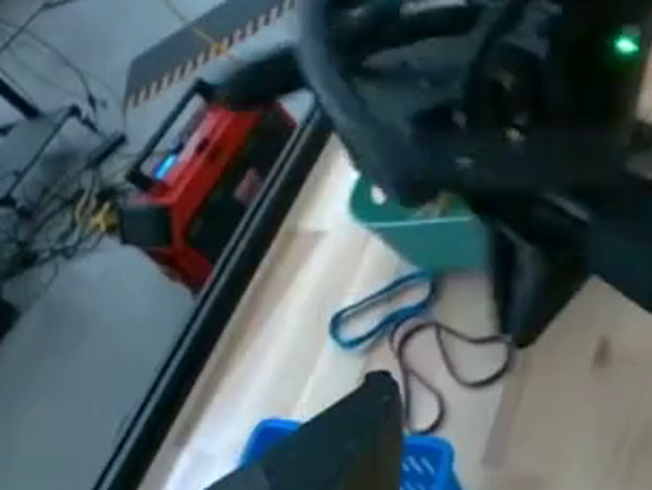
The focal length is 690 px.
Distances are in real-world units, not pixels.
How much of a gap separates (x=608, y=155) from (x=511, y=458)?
0.163 meters

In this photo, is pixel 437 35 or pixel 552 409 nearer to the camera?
pixel 437 35

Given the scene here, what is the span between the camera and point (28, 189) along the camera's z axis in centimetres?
323.4

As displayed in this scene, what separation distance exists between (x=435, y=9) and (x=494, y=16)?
0.063 feet

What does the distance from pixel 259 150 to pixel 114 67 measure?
2.184m

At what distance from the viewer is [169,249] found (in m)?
1.749

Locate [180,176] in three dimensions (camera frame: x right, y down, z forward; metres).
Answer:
(-0.330, -0.159, 1.757)

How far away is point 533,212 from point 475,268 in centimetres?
17.2

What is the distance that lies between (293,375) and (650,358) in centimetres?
22.0

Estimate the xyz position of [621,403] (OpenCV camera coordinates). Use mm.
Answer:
(137, 74, 302)

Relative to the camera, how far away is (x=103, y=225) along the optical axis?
273.9 centimetres

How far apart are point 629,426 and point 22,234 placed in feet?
10.054

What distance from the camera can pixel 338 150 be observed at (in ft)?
1.878

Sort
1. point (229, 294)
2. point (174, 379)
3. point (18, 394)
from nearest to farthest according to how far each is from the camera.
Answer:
1. point (174, 379)
2. point (229, 294)
3. point (18, 394)

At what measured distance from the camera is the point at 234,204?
1.832 meters

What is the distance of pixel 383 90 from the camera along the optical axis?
21.4 cm

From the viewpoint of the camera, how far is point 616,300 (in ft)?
1.105

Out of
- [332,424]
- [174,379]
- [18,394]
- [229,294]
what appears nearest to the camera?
[332,424]

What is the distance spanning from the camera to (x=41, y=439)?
2.107m

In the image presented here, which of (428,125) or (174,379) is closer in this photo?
(428,125)

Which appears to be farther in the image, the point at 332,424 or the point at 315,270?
the point at 315,270

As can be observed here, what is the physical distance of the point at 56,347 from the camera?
7.794ft

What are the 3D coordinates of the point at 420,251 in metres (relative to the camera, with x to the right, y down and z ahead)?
(0.055, 0.004, 0.398)
